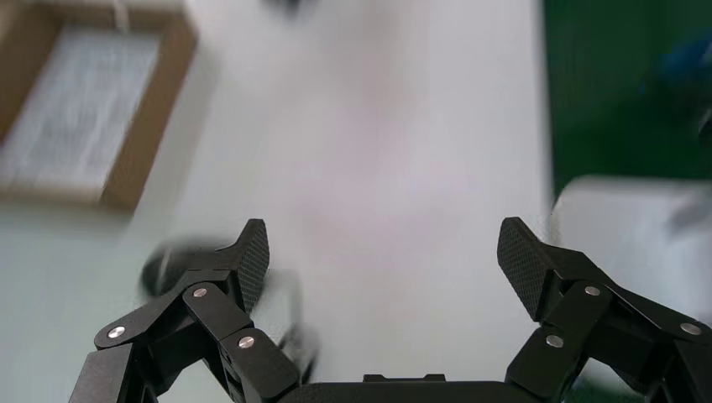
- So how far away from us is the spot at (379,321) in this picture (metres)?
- About 0.356 m
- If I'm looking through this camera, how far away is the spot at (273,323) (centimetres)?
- About 36.0 cm
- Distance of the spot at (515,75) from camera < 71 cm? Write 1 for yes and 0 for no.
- 1
